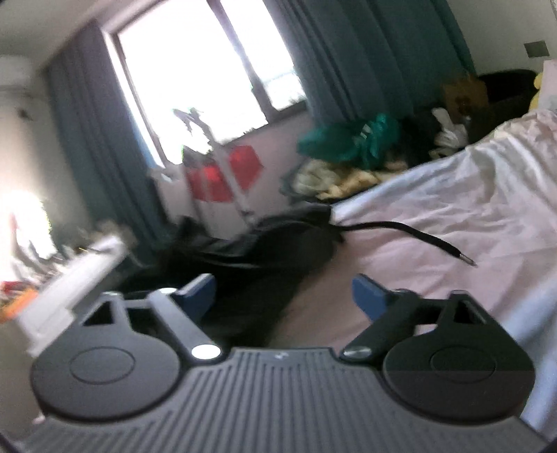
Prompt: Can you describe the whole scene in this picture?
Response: A black two-fingered gripper reaches into a room where a bed with pale, rumpled bedding fills the right side. Dark clothing or fabric and a black strap or cord lie on the bedding, with a jumble of other items farther back. Bright daylight comes through a dark-framed window between grey-blue curtains, and the left side is blurry.

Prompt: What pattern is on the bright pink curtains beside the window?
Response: They're not pink; they're plain grey-blue.

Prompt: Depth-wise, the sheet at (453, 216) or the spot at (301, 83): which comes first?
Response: The sheet at (453, 216) sits closer.

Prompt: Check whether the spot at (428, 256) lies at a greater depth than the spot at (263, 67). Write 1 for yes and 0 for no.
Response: 0

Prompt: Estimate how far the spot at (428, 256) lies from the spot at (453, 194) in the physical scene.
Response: Around 16 cm, point to point.

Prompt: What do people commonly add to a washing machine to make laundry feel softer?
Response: Fabric softener

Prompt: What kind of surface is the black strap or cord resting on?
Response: It is resting on pale, rumpled bedding.

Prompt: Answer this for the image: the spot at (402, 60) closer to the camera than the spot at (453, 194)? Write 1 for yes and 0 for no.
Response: 0

